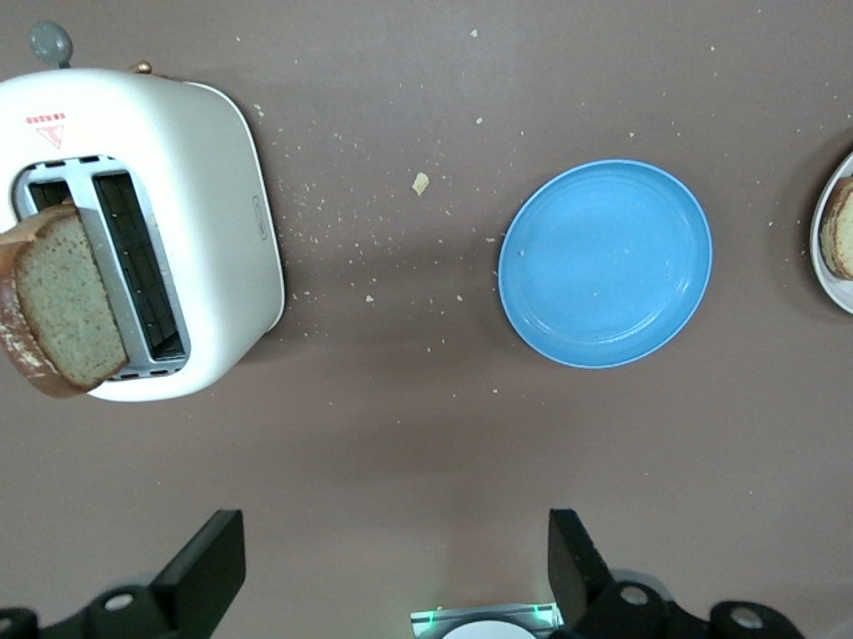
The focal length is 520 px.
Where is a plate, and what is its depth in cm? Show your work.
Location: (605, 262)
Opposite edges: (499, 264), (711, 264)
Apparent size = 711 - 499 = 212 px
Real size: about 19.7 cm
Distance from the camera = focal length * real size / apparent size = 520 * 19.7 / 212 = 48.3 cm
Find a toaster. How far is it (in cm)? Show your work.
Location: (152, 153)
Opposite edges: (101, 70), (174, 396)
Apparent size = sqrt((174 - 101)^2 + (396 - 70)^2) = 334 px
Real size: about 21.4 cm
Distance from the camera = focal length * real size / apparent size = 520 * 21.4 / 334 = 33.3 cm
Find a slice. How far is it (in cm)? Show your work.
Location: (60, 336)
Opposite edges: (21, 222), (78, 393)
Apparent size = sqrt((78 - 21)^2 + (393 - 222)^2) = 180 px
Real size: about 10.4 cm
Distance from the camera = focal length * real size / apparent size = 520 * 10.4 / 180 = 30.0 cm
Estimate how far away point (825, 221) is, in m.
0.468
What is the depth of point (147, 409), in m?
0.556
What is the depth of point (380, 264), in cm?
50.0
